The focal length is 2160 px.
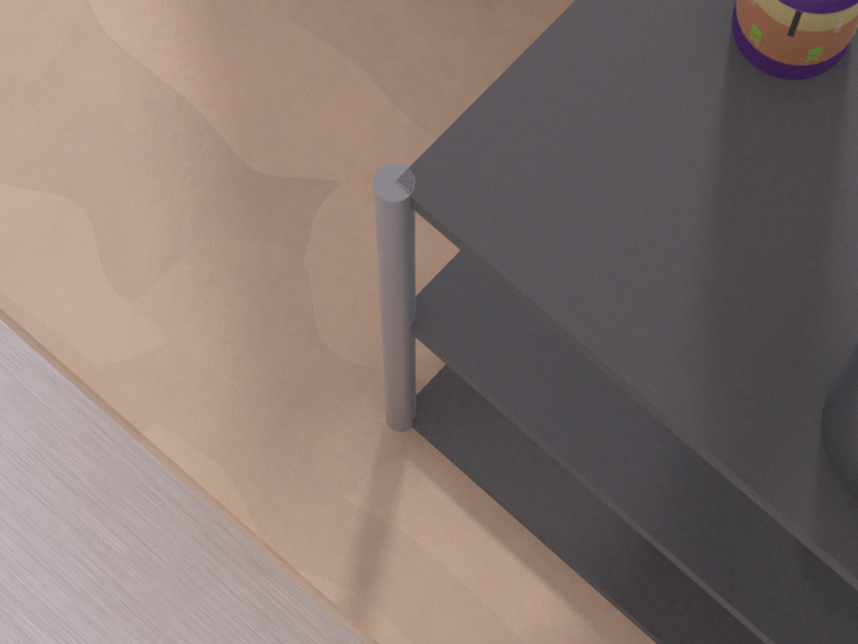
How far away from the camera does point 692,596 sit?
1199mm

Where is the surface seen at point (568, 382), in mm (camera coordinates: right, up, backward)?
(68, -30, -1057)

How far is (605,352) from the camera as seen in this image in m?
0.881

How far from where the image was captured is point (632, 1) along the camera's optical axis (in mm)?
931

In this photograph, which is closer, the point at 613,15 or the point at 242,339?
the point at 613,15

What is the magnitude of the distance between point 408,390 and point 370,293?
0.116 metres

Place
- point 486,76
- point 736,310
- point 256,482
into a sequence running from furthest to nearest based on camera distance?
point 486,76 > point 256,482 > point 736,310

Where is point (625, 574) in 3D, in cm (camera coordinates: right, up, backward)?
(10.9, -14.0, -120.3)

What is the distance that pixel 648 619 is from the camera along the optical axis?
3.920ft

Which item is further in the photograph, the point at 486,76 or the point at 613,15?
the point at 486,76

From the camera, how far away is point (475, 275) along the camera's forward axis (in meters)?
1.075

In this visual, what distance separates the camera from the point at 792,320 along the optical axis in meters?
0.886

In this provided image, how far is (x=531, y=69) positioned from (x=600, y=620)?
0.399 meters

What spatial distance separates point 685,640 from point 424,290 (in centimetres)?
26.6

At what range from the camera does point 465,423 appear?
1.230 m

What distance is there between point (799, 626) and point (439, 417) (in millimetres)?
284

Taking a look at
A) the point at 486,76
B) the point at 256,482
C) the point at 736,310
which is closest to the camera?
the point at 736,310

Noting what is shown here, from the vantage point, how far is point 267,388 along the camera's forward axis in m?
1.249

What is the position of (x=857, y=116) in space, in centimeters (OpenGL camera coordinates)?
(18.1, 8.7, -91.5)

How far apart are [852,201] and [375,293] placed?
42.1 cm

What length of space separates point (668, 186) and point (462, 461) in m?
0.355

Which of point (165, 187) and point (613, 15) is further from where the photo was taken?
point (165, 187)

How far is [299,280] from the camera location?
126.9 centimetres
